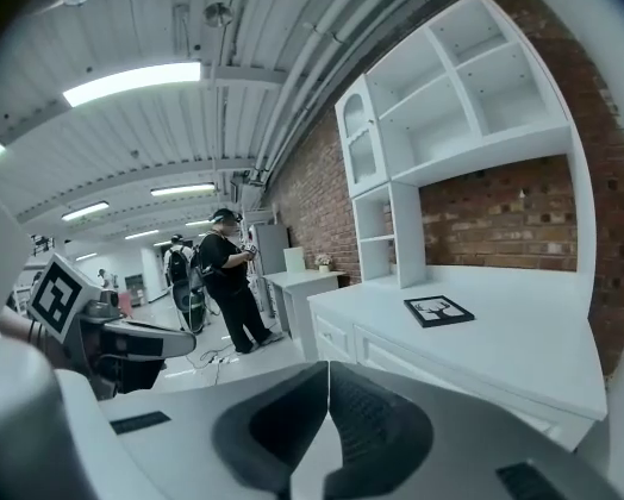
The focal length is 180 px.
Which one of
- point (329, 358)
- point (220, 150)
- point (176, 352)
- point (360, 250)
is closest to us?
point (176, 352)

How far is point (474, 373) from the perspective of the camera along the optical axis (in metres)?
0.190

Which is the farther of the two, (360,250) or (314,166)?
(314,166)

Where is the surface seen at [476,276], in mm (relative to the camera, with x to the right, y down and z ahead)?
(725, 97, 600)

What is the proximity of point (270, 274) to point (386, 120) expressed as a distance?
2.459 meters

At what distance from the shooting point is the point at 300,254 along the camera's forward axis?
2.363 metres

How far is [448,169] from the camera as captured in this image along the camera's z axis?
60.1cm

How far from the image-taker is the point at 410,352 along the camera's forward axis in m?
0.328

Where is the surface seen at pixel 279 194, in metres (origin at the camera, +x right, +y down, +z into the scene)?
(-0.624, -1.052, 3.397)

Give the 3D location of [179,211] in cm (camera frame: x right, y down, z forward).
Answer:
(-352.1, -110.2, 430.4)

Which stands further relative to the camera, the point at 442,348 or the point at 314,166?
the point at 314,166

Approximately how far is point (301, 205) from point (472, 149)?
86.11 inches

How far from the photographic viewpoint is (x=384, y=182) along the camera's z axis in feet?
2.589

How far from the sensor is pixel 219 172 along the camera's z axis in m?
3.212

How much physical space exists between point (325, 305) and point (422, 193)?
2.715ft

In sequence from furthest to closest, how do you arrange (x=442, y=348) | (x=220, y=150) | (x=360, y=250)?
(x=220, y=150)
(x=360, y=250)
(x=442, y=348)

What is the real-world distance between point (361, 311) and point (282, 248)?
2517 mm

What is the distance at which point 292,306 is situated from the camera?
5.066 feet

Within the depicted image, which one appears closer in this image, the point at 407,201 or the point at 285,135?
the point at 407,201

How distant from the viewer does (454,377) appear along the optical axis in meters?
0.223

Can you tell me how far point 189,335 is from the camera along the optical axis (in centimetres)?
17.2

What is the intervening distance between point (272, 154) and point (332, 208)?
153.1 centimetres

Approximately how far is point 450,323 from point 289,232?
2.855 m
